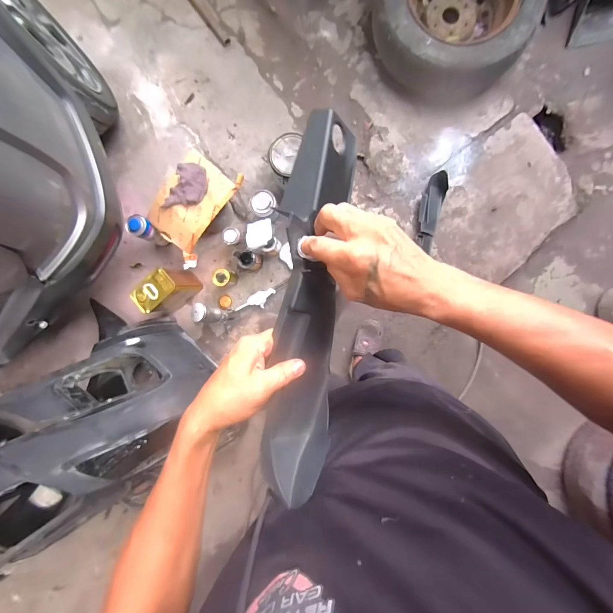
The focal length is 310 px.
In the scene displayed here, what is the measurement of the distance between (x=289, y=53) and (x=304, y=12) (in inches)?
6.76

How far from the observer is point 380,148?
124.1 centimetres

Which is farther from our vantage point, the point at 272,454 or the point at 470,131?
the point at 470,131

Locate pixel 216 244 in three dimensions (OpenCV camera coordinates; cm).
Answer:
(-38.8, -26.9, 133.3)

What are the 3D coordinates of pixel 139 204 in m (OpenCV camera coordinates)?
(-0.739, -0.453, 1.363)

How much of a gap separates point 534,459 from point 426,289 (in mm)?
1542

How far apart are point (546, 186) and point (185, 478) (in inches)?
59.61

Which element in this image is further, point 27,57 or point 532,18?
point 532,18

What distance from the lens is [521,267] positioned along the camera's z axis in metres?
1.252

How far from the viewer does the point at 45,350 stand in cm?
141.0

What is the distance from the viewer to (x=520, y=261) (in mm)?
1252

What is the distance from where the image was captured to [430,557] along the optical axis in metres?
0.196

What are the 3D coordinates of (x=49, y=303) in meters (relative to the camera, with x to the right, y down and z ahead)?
(-0.789, -0.010, 0.944)

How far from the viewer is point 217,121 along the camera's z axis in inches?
52.06

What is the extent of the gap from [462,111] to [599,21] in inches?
24.62

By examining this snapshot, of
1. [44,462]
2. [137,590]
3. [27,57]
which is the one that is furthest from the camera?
[44,462]

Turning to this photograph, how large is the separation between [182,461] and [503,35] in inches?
60.37

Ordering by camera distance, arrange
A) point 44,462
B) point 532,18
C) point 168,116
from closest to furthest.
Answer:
point 44,462 → point 532,18 → point 168,116

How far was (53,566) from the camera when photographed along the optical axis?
1.500 m

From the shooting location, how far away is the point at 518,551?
0.585ft

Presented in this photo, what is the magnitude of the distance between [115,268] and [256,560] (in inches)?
56.63

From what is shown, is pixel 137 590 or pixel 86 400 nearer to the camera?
pixel 137 590

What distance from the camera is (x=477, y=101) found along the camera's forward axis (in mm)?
1217
